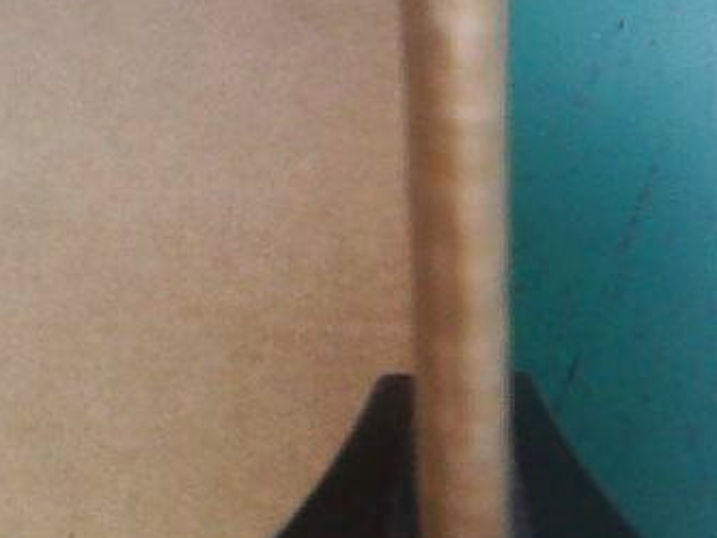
Measured from the camera, the point at (614,347) is two hundred seventy-three millimetres away.
The depth of the point at (515,7) exceeds that of the point at (541,511) by one hundred ninety-five millimetres.
The point at (526,526) appears at a camera distance of eighty-eight millimetres.
